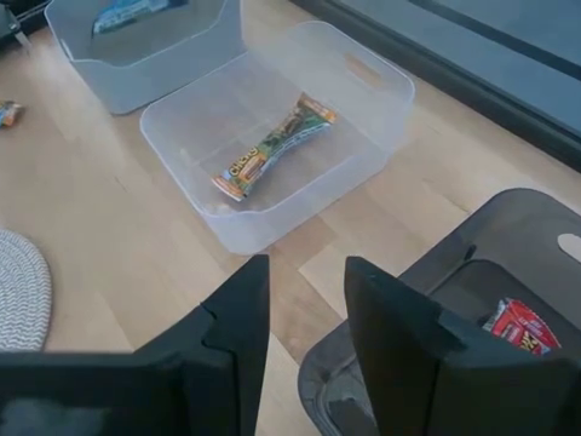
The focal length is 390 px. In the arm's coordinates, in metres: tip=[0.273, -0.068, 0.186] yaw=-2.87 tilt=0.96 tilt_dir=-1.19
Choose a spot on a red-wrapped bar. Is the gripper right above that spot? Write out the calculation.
Red-wrapped bar: pixel (521, 326)
Spot straight below the gripper: (324, 401)
Gap right in the image: about 0.127 m
Gap up in the image: about 0.035 m
Image right, in the arm's axes = (cos(yaw), sin(yaw)) = (cos(-2.87), sin(-2.87)) = (-0.963, -0.268)
Image up, in the arm's axes = (-sin(yaw), cos(yaw)) = (0.268, -0.963)
Move = gap right * image right + gap up * image up = 0.127 * (-0.963, -0.268) + 0.035 * (0.268, -0.963) = (-0.113, -0.068) m
Goal = tip + move = (0.273, -0.068) + (-0.113, -0.068) = (0.160, -0.136) m
Distance to move = sqrt((-0.113)^2 + (-0.068)^2) = 0.132 m
Lined up (within 0.02 m)? 0.132 >= 0.02, so no
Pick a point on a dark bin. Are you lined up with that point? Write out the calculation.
Dark bin: pixel (510, 262)
Spot straight below the gripper: (324, 401)
Gap right in the image: about 0.148 m
Gap up in the image: about 0.092 m
Image right, in the arm's axes = (cos(yaw), sin(yaw)) = (cos(-2.87), sin(-2.87)) = (-0.963, -0.268)
Image up, in the arm's axes = (-sin(yaw), cos(yaw)) = (0.268, -0.963)
Move = gap right * image right + gap up * image up = 0.148 * (-0.963, -0.268) + 0.092 * (0.268, -0.963) = (-0.118, -0.128) m
Goal = tip + move = (0.273, -0.068) + (-0.118, -0.128) = (0.155, -0.196) m
Distance to move = sqrt((-0.118)^2 + (-0.128)^2) = 0.174 m
Lined up (within 0.02 m)? 0.174 >= 0.02, so no
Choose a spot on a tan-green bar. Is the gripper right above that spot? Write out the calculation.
Tan-green bar: pixel (274, 144)
Spot straight below the gripper: (324, 401)
Gap right in the image: about -0.028 m
Gap up in the image: about 0.211 m
Image right, in the arm's axes = (cos(yaw), sin(yaw)) = (cos(-2.87), sin(-2.87)) = (-0.963, -0.268)
Image up, in the arm's axes = (-sin(yaw), cos(yaw)) = (0.268, -0.963)
Move = gap right * image right + gap up * image up = -0.028 * (-0.963, -0.268) + 0.211 * (0.268, -0.963) = (0.084, -0.196) m
Goal = tip + move = (0.273, -0.068) + (0.084, -0.196) = (0.357, -0.264) m
Distance to move = sqrt(0.084^2 + (-0.196)^2) = 0.213 m
Lined up (within 0.02 m)? 0.213 >= 0.02, so no
